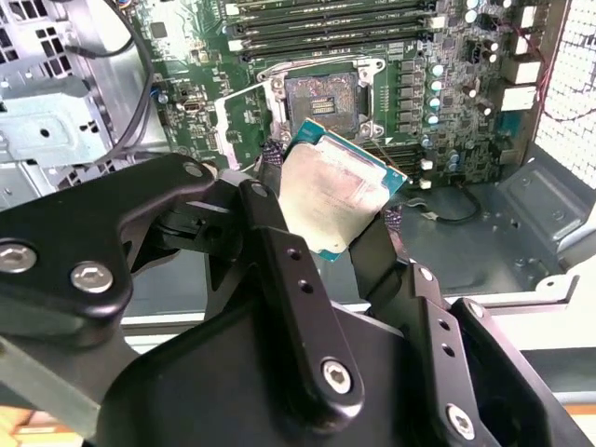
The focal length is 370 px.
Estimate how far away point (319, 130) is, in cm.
13.3
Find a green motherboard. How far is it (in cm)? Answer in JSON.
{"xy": [465, 140], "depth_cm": 32.7}
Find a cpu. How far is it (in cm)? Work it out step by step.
Position in the image: (341, 192)
Edges: (282, 168), (371, 220)
Size in pixels = √((371 − 282)² + (220 − 168)²) = 103 px
True size ≈ 4.1 cm
Depth = focal length × true size ÷ size in pixels = 370 × 4.1 ÷ 103 = 14.7 cm
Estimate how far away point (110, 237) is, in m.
0.071
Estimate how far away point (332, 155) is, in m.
0.133
